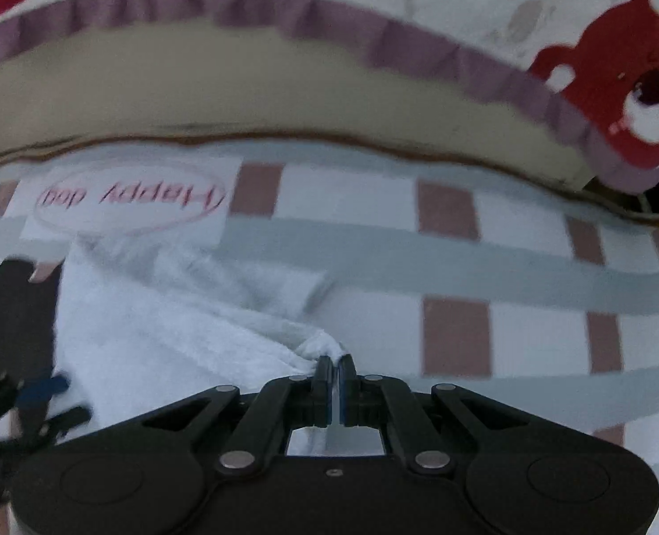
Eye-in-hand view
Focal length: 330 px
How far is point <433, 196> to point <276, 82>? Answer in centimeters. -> about 18.9 cm
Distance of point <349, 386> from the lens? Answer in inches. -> about 4.0 in
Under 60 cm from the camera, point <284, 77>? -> yep
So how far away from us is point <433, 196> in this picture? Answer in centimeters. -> about 29.7 cm
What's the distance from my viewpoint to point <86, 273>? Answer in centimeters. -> about 22.7 cm
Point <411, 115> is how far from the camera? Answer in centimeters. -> about 30.8 cm
